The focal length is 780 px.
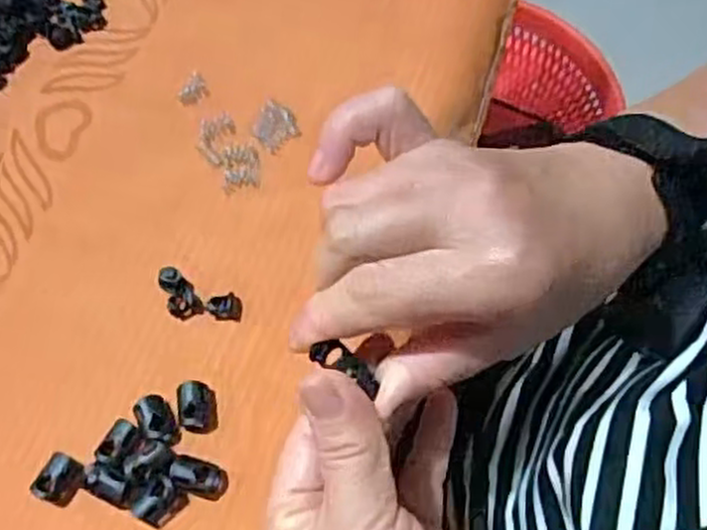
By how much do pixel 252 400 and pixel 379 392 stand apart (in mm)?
97

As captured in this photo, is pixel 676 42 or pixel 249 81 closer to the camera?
pixel 249 81

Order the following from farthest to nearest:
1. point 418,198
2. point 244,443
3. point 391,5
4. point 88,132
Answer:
point 391,5, point 88,132, point 244,443, point 418,198

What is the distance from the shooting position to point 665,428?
0.31 m

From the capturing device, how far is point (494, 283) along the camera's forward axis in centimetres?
24.7

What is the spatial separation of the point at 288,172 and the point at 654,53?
1558 mm

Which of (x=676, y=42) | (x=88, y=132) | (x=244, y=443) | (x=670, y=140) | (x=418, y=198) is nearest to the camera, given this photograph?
(x=418, y=198)

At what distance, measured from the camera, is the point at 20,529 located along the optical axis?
1.073 ft

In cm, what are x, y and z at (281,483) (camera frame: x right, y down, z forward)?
(-2.6, 7.9, 28.0)

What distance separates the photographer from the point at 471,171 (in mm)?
265

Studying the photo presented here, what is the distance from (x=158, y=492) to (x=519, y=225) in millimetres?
188

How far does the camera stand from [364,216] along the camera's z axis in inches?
10.25

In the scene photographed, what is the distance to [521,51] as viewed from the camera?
2.480 ft

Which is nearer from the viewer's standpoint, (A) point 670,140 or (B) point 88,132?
(A) point 670,140

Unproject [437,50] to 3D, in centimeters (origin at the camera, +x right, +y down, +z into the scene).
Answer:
(4.8, -12.2, 44.1)

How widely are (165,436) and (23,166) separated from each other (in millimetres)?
163

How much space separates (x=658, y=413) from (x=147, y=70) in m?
0.31

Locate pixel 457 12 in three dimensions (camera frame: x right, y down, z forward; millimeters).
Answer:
(60, -146, 450)

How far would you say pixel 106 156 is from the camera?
0.40m

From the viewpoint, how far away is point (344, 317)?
0.857 feet

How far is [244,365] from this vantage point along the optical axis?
0.36 metres

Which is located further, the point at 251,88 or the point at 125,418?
the point at 251,88

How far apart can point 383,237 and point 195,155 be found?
17.8 centimetres
